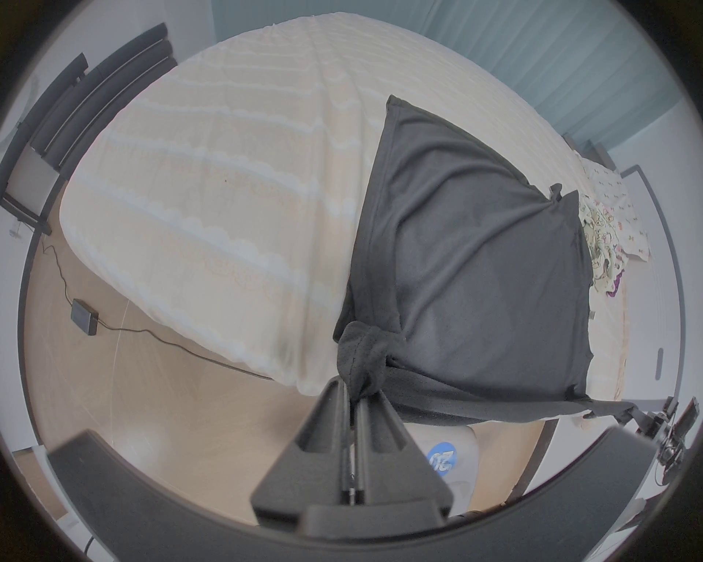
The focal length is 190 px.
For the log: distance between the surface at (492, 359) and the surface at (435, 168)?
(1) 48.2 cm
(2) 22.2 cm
2
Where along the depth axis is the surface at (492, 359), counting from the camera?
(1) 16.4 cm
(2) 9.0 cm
1
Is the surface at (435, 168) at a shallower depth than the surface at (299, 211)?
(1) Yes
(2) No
2
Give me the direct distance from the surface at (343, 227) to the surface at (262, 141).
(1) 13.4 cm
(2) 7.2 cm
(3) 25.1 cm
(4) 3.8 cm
1
